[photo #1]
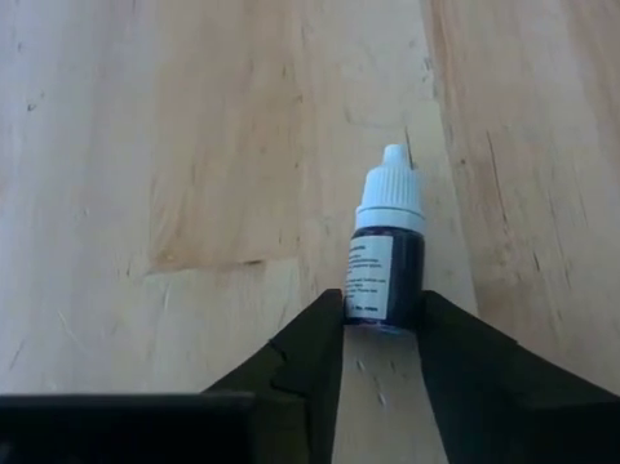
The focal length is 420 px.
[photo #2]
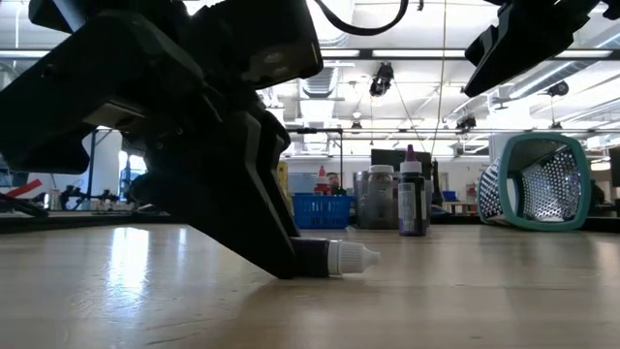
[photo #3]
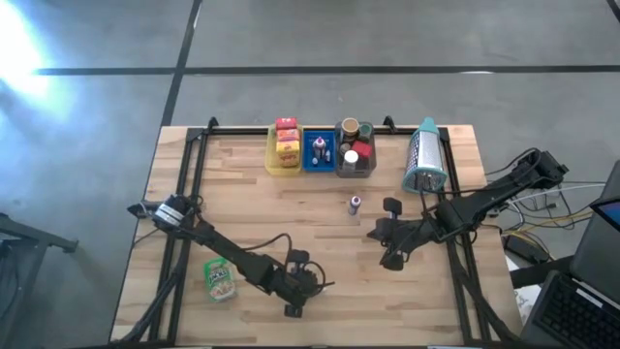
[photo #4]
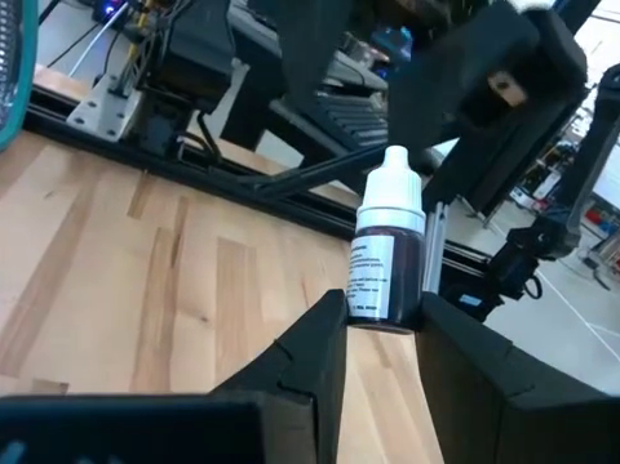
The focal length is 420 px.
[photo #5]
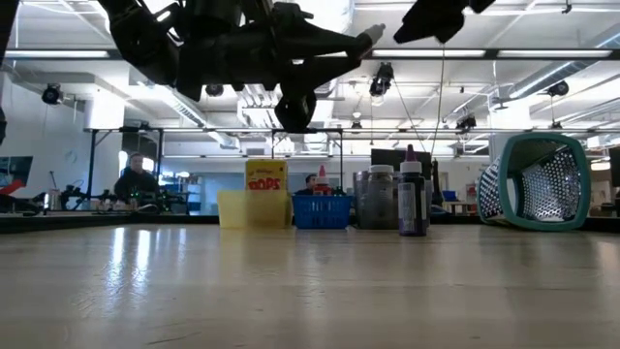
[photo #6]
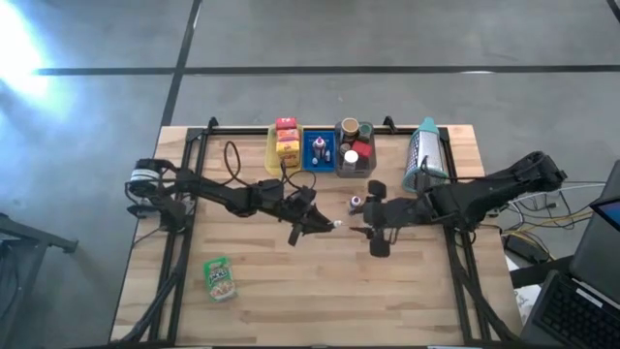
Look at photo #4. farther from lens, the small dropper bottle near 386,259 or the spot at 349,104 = The spot at 349,104
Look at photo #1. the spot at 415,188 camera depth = 9.6 centimetres
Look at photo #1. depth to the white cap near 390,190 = 9.4 centimetres
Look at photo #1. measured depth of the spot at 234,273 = 11.1 centimetres
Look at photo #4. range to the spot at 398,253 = 9.7 centimetres
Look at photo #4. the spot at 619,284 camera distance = 406.8 centimetres
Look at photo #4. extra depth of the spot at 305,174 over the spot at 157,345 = 22.7 centimetres
